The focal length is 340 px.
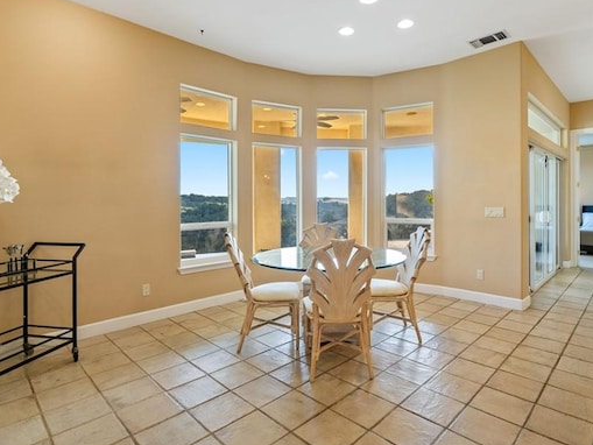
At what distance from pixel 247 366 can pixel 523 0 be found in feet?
12.7

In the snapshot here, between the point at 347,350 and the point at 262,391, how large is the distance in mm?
896

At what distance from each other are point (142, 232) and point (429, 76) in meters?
3.99

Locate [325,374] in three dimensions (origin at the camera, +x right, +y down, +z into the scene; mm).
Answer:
(219, 1108, 2483)

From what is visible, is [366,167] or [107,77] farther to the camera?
[366,167]

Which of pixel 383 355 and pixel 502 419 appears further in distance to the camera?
pixel 383 355

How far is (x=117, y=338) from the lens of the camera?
3.23 meters

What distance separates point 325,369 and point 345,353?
32 cm

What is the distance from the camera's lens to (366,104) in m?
4.84

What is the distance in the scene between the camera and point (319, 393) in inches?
88.2

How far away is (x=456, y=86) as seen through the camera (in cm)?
417

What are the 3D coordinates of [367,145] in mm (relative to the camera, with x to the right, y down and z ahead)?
(1044, -1126, 4876)

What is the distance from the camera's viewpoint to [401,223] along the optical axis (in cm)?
482

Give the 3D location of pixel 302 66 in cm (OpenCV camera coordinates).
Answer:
(9, -205, 446)

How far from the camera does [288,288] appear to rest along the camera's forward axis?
9.94ft

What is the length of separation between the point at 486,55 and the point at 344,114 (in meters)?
1.91

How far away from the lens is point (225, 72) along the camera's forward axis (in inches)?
164

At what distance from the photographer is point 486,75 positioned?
389 centimetres

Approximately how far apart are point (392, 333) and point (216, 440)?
1914 millimetres

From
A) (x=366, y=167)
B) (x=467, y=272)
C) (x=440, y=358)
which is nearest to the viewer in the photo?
(x=440, y=358)

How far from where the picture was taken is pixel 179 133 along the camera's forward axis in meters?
3.83

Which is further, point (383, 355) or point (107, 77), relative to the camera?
point (107, 77)

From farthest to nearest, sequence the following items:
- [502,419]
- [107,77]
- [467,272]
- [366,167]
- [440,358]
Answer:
[366,167] → [467,272] → [107,77] → [440,358] → [502,419]
